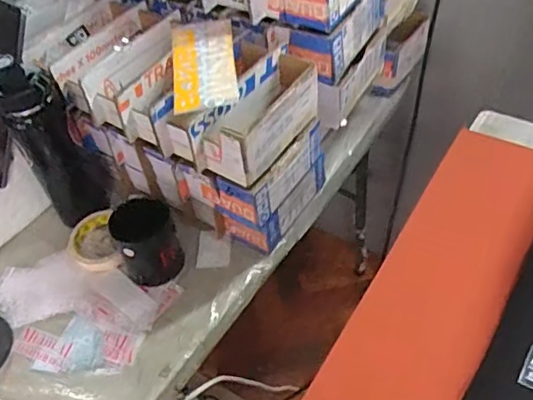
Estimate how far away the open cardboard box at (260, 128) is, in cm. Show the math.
Opposite edges: (313, 62), (208, 169)
Actual span ≈ 17.7 cm
Apparent span = √((313 - 208)² + (169 - 62)²) = 150 px
Focal length ≈ 550 px
Distance from the camera = focal length × actual span / apparent span = 550 × 17.7 / 150 = 64.9 cm
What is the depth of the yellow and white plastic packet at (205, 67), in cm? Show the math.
Opposite edges: (207, 20), (206, 108)
Actual span ≈ 10.7 cm
Apparent span = √((207 - 206)² + (108 - 20)²) = 88 px
Distance from the camera = focal length × actual span / apparent span = 550 × 10.7 / 88 = 66.9 cm
